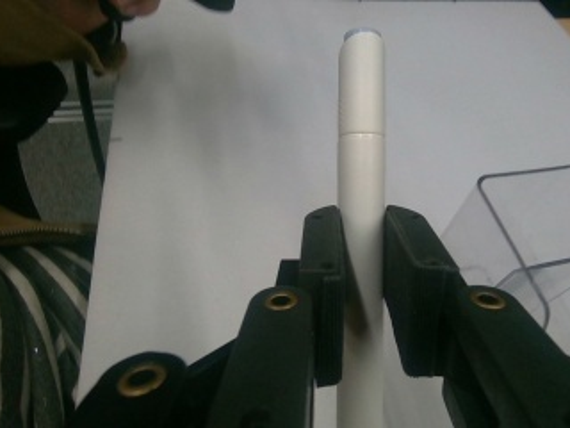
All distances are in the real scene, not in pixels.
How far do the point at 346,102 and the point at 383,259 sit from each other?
3.7cm

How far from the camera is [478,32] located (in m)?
0.437

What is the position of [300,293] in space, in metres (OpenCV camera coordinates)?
(0.003, 0.014, 0.066)

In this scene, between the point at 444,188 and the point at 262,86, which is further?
the point at 262,86

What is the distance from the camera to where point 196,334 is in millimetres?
221

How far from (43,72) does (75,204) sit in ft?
2.697

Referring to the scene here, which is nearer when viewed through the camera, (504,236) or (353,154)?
(353,154)

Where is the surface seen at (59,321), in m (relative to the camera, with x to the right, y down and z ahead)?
(-0.154, 0.074, 0.279)

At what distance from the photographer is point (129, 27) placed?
1.245ft

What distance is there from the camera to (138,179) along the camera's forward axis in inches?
11.00

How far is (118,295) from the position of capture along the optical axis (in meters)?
0.231

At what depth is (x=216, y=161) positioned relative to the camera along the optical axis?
0.294 m

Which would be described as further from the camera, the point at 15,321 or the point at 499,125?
the point at 499,125

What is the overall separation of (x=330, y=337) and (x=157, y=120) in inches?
11.12

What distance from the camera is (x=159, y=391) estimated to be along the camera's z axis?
0.052 m

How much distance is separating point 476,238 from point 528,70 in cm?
34.0

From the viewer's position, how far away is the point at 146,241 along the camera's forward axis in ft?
0.827

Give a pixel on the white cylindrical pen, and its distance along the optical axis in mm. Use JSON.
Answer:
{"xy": [362, 134], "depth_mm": 85}
